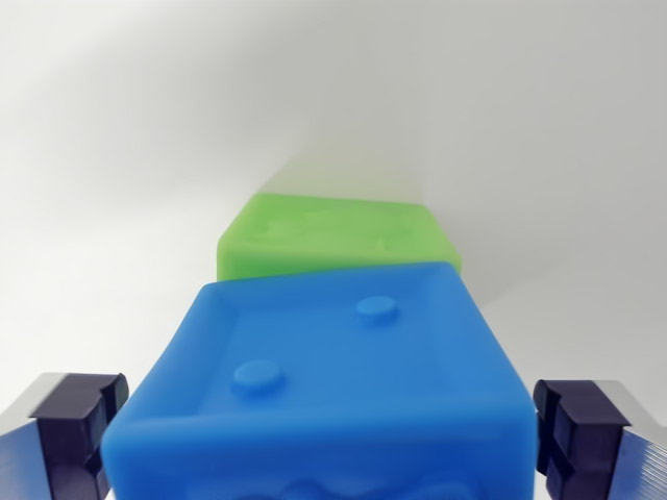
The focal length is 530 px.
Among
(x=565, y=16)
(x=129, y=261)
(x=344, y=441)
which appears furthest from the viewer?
(x=129, y=261)

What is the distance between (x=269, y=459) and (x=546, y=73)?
132mm

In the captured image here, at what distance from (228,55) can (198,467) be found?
11.7cm

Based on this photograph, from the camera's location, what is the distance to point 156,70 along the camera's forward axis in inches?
5.94

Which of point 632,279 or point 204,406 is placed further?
point 632,279

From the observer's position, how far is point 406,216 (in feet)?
0.492

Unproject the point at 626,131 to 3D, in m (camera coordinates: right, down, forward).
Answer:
(0.084, -0.035, 0.157)

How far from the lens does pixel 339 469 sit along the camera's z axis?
70 mm

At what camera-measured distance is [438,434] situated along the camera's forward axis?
0.069 metres

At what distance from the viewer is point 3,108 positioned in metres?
0.154

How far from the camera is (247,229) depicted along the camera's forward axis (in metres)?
0.125

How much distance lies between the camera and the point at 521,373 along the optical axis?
0.180 metres

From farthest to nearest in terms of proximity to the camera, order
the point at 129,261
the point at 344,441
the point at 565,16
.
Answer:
the point at 129,261, the point at 565,16, the point at 344,441

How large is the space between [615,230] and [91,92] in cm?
16.2

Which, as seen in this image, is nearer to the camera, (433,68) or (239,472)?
(239,472)

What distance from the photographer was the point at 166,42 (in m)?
0.149

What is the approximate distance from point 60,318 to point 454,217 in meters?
0.131

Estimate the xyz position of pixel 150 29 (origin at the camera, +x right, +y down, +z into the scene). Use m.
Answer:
(-0.053, -0.062, 0.148)

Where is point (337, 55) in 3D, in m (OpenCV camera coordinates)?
(-0.001, -0.056, 0.150)

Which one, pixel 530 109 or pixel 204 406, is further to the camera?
pixel 530 109

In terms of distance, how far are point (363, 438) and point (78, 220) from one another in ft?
0.431

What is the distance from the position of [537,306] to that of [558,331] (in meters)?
0.012

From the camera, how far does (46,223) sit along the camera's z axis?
164mm
